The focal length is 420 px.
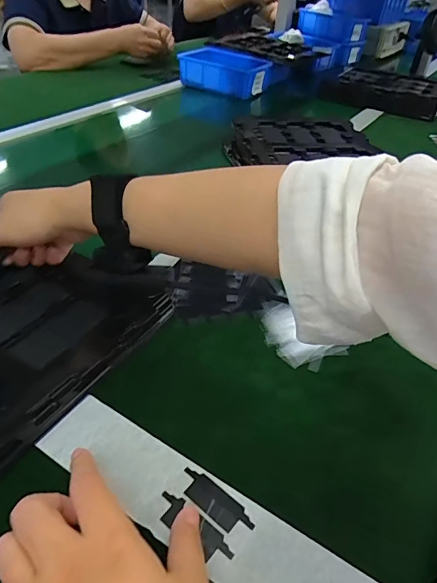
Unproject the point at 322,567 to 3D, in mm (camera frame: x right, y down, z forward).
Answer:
(60, 160, 247)

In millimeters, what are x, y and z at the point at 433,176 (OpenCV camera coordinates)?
(109, -58, 212)

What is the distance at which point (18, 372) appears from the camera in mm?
326

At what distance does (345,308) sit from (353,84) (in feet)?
3.128

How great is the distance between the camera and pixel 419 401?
317 mm

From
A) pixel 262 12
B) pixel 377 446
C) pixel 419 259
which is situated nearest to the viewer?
pixel 419 259

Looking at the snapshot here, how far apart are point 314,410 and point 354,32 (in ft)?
4.582

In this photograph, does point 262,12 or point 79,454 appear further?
point 262,12

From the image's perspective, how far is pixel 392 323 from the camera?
23.3 cm

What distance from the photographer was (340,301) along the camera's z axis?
0.782 feet

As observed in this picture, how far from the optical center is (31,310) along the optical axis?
0.387 meters

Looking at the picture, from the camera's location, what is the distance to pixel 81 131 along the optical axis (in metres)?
1.283

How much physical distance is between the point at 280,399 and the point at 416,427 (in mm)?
99

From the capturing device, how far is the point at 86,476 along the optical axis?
24.3cm

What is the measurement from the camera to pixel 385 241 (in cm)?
22.2

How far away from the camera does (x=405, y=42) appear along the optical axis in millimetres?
1560

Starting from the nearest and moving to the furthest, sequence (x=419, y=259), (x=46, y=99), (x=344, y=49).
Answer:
1. (x=419, y=259)
2. (x=46, y=99)
3. (x=344, y=49)

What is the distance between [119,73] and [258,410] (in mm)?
1057

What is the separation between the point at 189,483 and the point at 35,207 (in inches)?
9.85

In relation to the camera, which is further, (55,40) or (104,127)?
(104,127)

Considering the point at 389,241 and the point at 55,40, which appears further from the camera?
the point at 55,40

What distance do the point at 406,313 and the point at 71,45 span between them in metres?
1.123

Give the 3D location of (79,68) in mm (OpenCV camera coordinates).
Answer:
(-358, -575, 1088)
